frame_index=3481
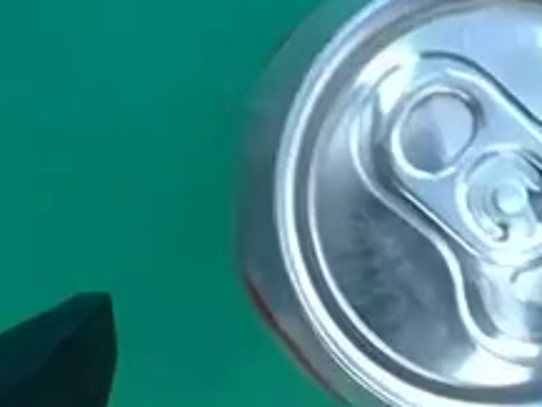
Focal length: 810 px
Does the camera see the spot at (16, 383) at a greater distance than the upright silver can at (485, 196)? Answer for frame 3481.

no

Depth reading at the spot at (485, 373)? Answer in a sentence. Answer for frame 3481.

The camera is 11.5 cm from the spot at (485, 373).

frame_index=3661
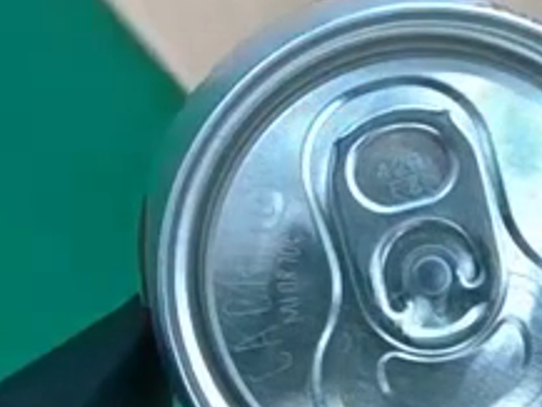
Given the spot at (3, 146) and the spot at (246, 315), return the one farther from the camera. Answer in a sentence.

The spot at (3, 146) is more distant.

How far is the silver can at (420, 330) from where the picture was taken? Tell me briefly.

Close to 8.9 cm.

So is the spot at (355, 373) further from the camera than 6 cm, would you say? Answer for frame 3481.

yes

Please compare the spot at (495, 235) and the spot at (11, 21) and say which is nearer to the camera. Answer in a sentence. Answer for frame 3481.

It looks like the spot at (495, 235) is nearer.

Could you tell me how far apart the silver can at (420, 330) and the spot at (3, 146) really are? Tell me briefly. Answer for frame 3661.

19.6 cm or so.

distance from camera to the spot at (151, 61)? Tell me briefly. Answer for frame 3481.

Around 21.2 cm.

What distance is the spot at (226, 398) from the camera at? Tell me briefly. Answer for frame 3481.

About 21.4 cm.

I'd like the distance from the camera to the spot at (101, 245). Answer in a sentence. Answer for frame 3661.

It's roughly 25.7 cm from the lens.

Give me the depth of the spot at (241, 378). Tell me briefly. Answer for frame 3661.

Roughly 8.9 cm from the viewpoint.

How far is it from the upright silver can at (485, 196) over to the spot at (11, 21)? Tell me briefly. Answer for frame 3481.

Estimated: 14.4 cm.

